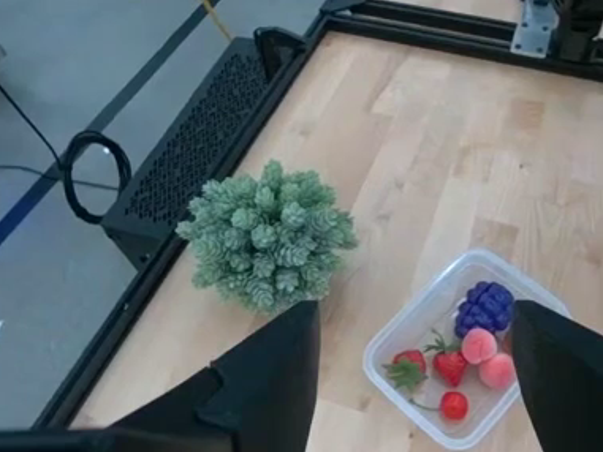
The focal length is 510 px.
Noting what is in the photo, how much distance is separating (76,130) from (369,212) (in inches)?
69.93

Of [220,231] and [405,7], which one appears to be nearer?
[220,231]

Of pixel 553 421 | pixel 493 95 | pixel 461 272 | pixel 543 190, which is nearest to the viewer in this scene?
pixel 553 421

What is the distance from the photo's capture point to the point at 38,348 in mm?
1526

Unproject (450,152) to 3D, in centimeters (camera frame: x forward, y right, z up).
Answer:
(63.4, 19.0, 9.4)

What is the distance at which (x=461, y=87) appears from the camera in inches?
27.69

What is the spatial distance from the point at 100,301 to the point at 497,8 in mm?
1329

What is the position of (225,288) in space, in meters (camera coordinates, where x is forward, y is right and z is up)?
(0.452, -0.063, -0.054)

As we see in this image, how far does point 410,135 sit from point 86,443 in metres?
0.658

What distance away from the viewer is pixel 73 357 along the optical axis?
1.491 metres

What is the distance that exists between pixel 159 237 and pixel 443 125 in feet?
1.838

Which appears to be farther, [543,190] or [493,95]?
[493,95]

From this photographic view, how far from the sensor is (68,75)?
228.5 cm

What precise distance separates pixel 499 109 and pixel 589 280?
0.275 meters

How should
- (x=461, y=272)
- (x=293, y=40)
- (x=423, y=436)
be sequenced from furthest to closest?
(x=293, y=40) > (x=461, y=272) > (x=423, y=436)

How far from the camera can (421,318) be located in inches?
19.08

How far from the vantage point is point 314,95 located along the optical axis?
2.378ft

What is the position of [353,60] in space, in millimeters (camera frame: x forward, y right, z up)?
(760, 80, 245)

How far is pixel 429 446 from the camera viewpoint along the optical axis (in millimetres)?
435

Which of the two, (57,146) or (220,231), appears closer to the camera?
(220,231)

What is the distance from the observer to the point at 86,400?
510mm

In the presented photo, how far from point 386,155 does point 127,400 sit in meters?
0.398

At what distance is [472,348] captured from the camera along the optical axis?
1.471 ft
